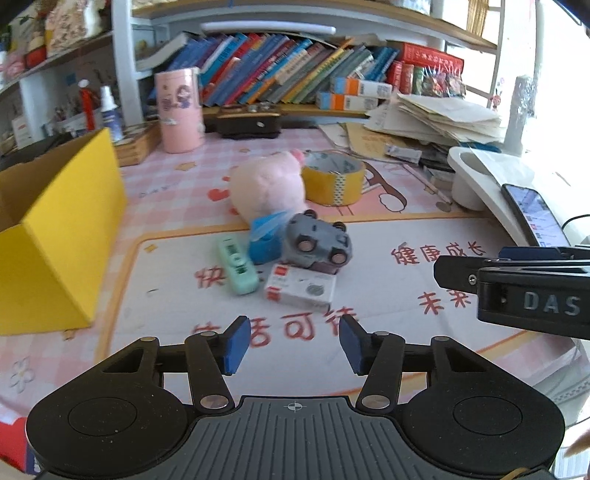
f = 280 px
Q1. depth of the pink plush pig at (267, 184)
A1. 24.7 cm

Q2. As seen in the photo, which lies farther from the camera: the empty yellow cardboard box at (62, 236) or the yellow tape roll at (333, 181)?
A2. The yellow tape roll

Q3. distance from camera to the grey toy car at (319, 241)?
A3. 22.3 cm

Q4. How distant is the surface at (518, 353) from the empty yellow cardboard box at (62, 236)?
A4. 41.6 cm

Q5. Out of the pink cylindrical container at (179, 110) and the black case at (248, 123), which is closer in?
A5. The pink cylindrical container

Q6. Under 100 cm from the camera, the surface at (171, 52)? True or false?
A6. True

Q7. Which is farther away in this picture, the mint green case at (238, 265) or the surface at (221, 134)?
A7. The surface at (221, 134)

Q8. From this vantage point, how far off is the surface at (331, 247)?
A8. 22.5 cm

